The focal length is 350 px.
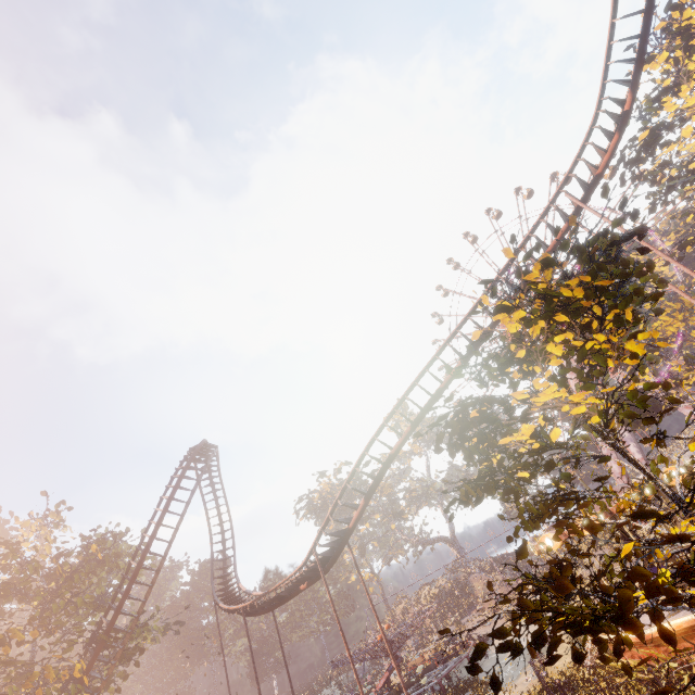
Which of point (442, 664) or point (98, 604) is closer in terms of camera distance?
point (98, 604)

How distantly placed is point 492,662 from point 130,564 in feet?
84.6

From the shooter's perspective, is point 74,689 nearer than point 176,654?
Yes

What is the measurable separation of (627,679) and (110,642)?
2769 centimetres

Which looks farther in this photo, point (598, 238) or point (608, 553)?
point (608, 553)

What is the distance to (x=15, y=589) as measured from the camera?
75.0ft

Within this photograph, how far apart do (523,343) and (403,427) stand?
2834 inches

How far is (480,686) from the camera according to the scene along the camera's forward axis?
1941cm

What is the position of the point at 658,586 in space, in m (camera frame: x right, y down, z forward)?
(2.89, 2.22, 3.23)

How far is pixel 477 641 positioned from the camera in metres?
29.4

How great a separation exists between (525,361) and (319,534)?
1768 centimetres

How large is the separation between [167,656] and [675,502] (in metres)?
88.7

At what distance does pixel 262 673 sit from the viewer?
5512cm

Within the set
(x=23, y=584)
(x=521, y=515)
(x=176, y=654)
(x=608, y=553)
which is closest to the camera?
(x=521, y=515)

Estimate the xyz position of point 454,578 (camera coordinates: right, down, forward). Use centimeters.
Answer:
(1673, 3609, 5434)

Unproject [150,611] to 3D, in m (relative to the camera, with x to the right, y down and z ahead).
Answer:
(-44.95, 60.30, 79.25)

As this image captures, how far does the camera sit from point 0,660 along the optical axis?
67.6 ft

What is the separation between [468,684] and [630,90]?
111 feet

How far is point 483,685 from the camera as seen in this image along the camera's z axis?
781 inches

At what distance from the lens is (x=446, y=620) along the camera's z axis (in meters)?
46.7

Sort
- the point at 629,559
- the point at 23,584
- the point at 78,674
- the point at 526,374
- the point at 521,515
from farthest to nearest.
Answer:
the point at 23,584 > the point at 78,674 > the point at 629,559 > the point at 521,515 > the point at 526,374

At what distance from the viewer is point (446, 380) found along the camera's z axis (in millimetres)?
18734

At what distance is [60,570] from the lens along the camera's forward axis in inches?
993
